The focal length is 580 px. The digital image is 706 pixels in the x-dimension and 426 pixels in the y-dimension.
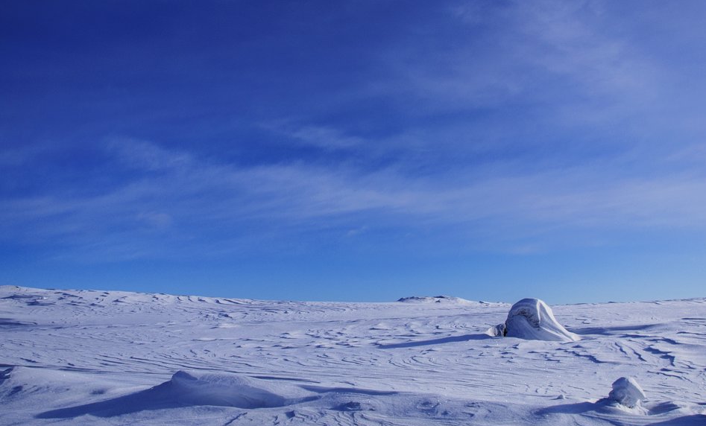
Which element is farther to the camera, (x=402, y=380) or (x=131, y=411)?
(x=402, y=380)

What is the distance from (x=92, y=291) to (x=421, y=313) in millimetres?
12607

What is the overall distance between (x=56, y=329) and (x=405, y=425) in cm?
1249

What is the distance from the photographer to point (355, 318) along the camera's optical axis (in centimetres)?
1457

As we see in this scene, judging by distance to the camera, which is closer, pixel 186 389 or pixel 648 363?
pixel 186 389

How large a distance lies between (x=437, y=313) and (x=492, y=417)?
1161 centimetres

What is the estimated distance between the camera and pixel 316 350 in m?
9.03

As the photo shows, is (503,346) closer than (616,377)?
No

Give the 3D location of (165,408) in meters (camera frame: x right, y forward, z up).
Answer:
(-1.36, 4.28, -1.43)

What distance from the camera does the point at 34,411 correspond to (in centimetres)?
458

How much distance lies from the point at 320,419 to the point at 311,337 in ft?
23.4

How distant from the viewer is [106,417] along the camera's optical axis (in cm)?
419

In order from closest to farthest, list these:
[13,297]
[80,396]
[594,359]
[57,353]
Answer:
[80,396] → [594,359] → [57,353] → [13,297]

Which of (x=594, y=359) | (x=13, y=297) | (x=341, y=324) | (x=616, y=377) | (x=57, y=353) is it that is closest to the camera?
(x=616, y=377)

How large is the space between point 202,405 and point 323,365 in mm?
3157

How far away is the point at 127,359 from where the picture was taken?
8.72 metres

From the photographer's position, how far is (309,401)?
14.3ft

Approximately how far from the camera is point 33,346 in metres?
10.6

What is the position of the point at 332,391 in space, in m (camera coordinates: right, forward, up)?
(-0.16, 4.78, -1.48)

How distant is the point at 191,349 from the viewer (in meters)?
9.82

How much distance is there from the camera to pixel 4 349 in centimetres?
1016

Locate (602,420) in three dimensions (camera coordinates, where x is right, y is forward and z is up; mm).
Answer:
(1553, 3500, -1294)

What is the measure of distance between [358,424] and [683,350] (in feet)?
19.7
